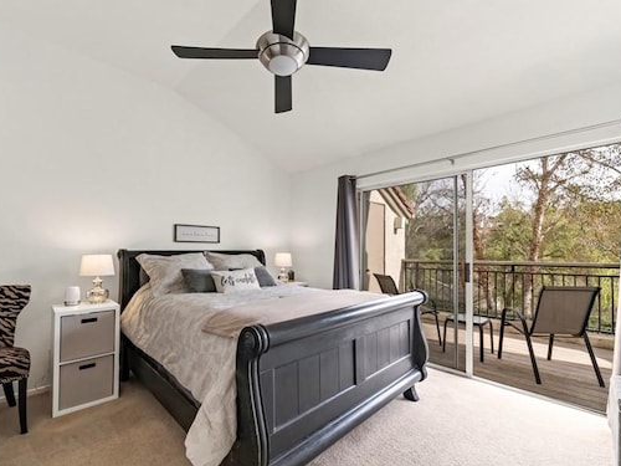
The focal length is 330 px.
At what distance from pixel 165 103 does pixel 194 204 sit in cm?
117

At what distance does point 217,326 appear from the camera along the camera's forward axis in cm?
185

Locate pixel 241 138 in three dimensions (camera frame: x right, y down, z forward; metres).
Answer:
(-0.95, -1.28, 4.51)

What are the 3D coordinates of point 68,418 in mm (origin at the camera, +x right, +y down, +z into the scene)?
(-1780, 1363, 2383)

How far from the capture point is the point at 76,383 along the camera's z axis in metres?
2.52

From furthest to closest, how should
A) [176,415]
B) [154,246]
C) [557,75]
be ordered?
[154,246] > [557,75] > [176,415]

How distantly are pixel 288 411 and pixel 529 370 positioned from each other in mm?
2852

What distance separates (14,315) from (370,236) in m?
3.66

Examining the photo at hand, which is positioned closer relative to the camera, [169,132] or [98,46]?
[98,46]

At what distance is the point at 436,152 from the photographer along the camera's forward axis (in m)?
3.51

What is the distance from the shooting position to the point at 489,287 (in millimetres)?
4725

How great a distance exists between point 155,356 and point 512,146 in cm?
342

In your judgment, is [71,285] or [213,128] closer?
[71,285]

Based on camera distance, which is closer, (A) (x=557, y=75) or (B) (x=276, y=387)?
(B) (x=276, y=387)

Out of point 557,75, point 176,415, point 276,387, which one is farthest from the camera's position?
point 557,75

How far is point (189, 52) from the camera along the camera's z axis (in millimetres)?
2051

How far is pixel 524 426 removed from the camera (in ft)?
7.71

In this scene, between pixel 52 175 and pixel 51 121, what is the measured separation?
1.62 ft

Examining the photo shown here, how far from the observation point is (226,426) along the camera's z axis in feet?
5.00

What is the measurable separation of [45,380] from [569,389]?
460 centimetres

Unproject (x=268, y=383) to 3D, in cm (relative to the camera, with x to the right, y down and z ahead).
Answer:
(-21, 73, 161)

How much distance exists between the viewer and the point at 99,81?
10.6 feet

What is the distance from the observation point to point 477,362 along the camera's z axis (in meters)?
3.62
